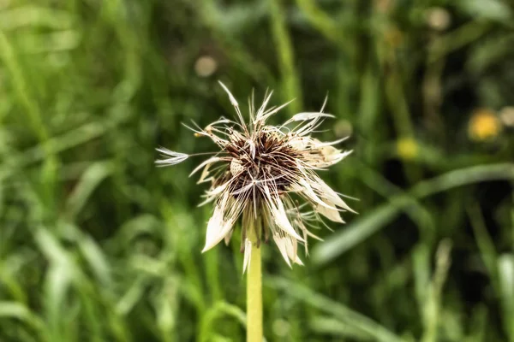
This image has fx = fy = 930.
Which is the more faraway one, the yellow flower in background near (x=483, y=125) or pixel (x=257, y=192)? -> the yellow flower in background near (x=483, y=125)
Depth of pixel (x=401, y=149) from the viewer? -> 49.8 centimetres
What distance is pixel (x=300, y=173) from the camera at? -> 26.8 centimetres
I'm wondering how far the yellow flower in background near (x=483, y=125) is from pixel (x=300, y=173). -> 24.6 centimetres
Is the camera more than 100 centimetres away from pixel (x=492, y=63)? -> no
